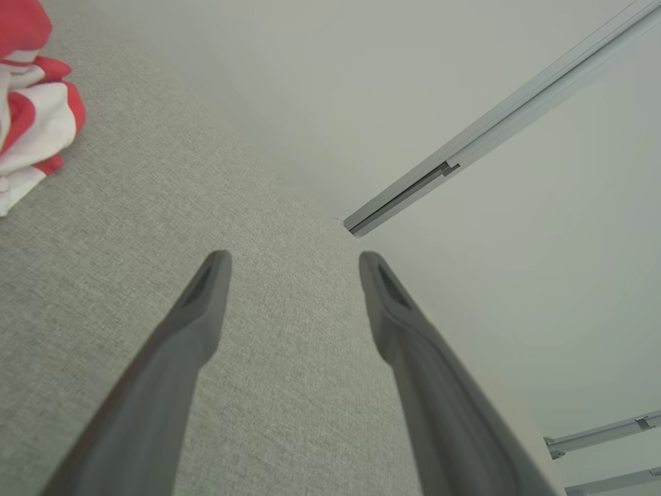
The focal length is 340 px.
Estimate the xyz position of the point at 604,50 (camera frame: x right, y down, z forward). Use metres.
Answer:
(0.453, -0.326, 0.556)

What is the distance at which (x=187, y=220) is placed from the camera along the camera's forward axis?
0.763 feet

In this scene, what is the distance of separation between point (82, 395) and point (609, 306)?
1070 millimetres

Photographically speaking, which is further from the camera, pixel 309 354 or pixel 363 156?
pixel 363 156

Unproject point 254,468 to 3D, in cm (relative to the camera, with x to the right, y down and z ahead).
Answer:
(-4.1, 11.8, 17.8)

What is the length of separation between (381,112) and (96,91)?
1.643ft

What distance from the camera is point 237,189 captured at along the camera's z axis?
304 mm

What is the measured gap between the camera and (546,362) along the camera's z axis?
0.99 m

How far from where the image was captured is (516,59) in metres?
0.57

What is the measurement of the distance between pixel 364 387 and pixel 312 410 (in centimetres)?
6.7

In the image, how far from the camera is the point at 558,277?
819mm

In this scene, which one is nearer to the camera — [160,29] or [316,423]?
[316,423]

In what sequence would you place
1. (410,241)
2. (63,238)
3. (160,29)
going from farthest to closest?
(410,241) > (160,29) > (63,238)

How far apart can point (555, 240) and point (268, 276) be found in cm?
73.5

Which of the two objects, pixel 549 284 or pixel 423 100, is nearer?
pixel 423 100

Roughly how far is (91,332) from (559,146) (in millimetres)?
771

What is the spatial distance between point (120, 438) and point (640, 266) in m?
1.03

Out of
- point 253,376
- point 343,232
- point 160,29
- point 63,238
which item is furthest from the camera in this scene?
point 160,29

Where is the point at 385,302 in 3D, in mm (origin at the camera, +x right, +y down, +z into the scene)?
(14, 14, 85)

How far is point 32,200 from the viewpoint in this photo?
0.16 meters

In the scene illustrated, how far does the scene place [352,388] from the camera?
0.876ft

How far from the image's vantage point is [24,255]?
0.15m

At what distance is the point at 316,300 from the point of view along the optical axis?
0.30 metres
